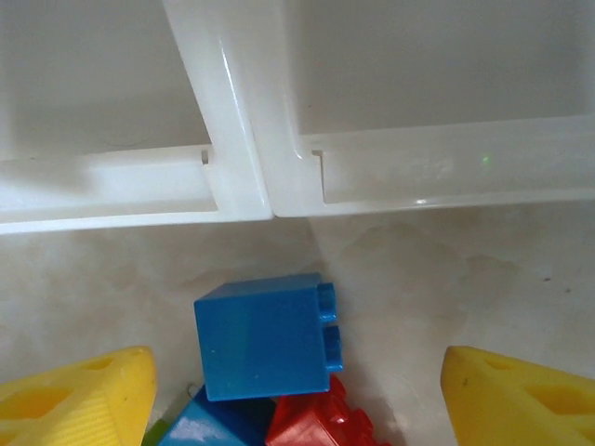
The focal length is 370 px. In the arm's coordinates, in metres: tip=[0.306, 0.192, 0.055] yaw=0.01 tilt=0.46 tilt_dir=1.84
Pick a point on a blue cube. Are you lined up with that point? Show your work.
Blue cube: pixel (262, 334)
Spot straight below the gripper: (306, 344)
Offset right in the picture ≈ -0.014 m
Offset up in the picture ≈ 0.002 m
Picture right, in the arm's axes = (cos(yaw), sin(yaw)) = (cos(0.01), sin(0.01)) = (1.000, 0.010)
Picture up, in the arm's axes = (-sin(yaw), cos(yaw)) = (-0.010, 1.000)
Move = offset right × picture right + offset up × picture up = -0.014 × (1.000, 0.010) + 0.002 × (-0.010, 1.000) = (-0.014, 0.002) m
Target = tip + move = (0.306, 0.192) + (-0.014, 0.002) = (0.292, 0.194) m
Length of the move = √((-0.014)² + 0.002²) = 0.014 m
Lined up (within 0.02 m)? 0.014 < 0.02, so yes
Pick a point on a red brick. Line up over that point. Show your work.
Red brick: pixel (315, 426)
Spot straight below the gripper: (306, 344)
Offset right in the picture ≈ 0.003 m
Offset up in the picture ≈ -0.026 m
Picture right, in the arm's axes = (cos(yaw), sin(yaw)) = (cos(0.01), sin(0.01)) = (1.000, 0.010)
Picture up, in the arm's axes = (-sin(yaw), cos(yaw)) = (-0.010, 1.000)
Move = offset right × picture right + offset up × picture up = 0.003 × (1.000, 0.010) + (-0.026) × (-0.010, 1.000) = (0.003, -0.026) m
Target = tip + move = (0.306, 0.192) + (0.003, -0.026) = (0.309, 0.166) m
Length of the move = √(0.003² + (-0.026)²) = 0.026 m
Lined up to begin with (within 0.02 m)? 0.026 ≥ 0.02, so no
